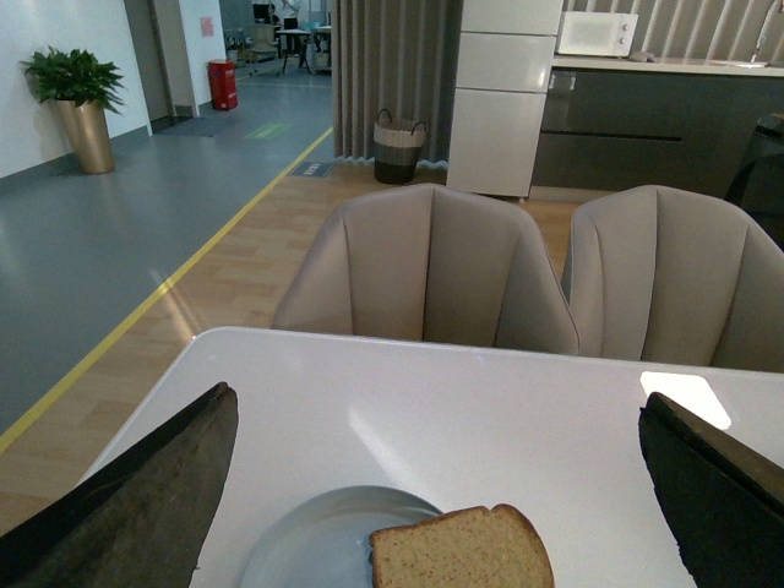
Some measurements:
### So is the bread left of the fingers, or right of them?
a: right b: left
a: right

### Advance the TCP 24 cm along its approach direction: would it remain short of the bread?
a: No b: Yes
a: No

